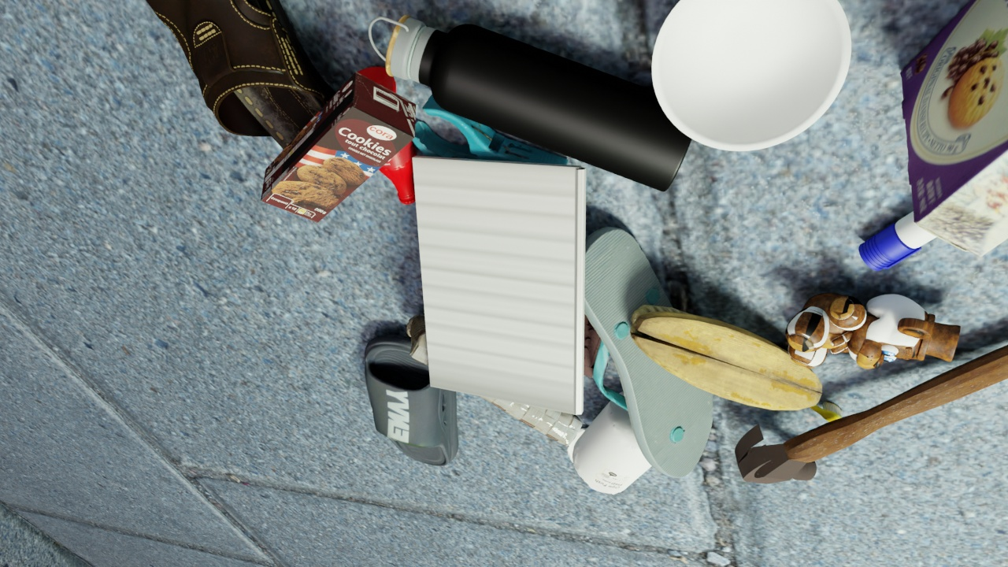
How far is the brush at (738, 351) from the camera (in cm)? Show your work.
Opposite edges: (631, 325), (820, 396)
Real size parallel to the image plane ≈ 17.2 cm
Size in pixels = √((820 − 631)² + (396 − 325)²) = 202 px
Focal length ≈ 720 px
Distance from the camera = focal length × real size ÷ size in pixels = 720 × 17.2 ÷ 202 = 61.3 cm
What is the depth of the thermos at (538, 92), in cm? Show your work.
Opposite edges: (387, 45), (686, 153)
Real size parallel to the image plane ≈ 21.9 cm
Size in pixels = √((686 − 387)² + (153 − 45)²) = 318 px
Distance from the camera = focal length × real size ÷ size in pixels = 720 × 21.9 ÷ 318 = 49.6 cm
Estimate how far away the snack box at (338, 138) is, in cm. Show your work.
Opposite edges: (397, 94), (288, 211)
Real size parallel to the image plane ≈ 12.2 cm
Size in pixels = √((397 − 288)² + (211 − 94)²) = 160 px
Distance from the camera = focal length × real size ÷ size in pixels = 720 × 12.2 ÷ 160 = 54.9 cm
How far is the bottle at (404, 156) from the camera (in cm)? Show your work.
Opposite edges: (376, 65), (407, 204)
Real size parallel to the image plane ≈ 11.6 cm
Size in pixels = √((407 − 376)² + (204 − 65)²) = 142 px
Distance from the camera = focal length × real size ÷ size in pixels = 720 × 11.6 ÷ 142 = 58.8 cm
